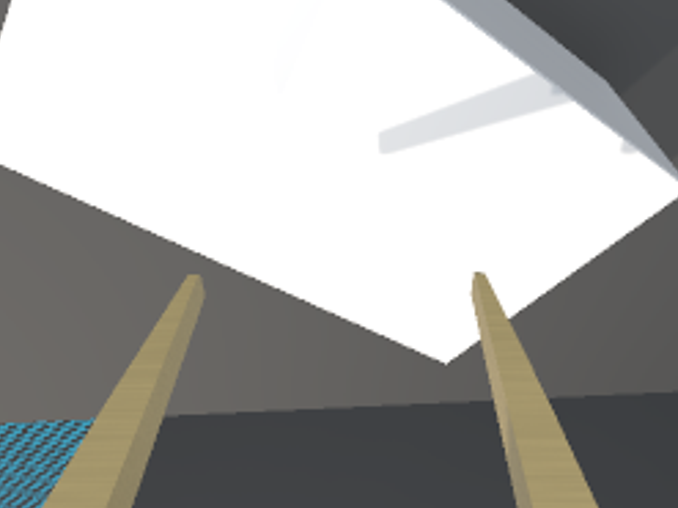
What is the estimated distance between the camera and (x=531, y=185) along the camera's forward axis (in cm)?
18.5

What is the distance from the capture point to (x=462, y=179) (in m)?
0.184

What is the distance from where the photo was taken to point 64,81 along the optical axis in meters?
0.163

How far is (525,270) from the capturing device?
0.217 metres

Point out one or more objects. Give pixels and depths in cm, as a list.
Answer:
- box (295, 70): 15.6 cm
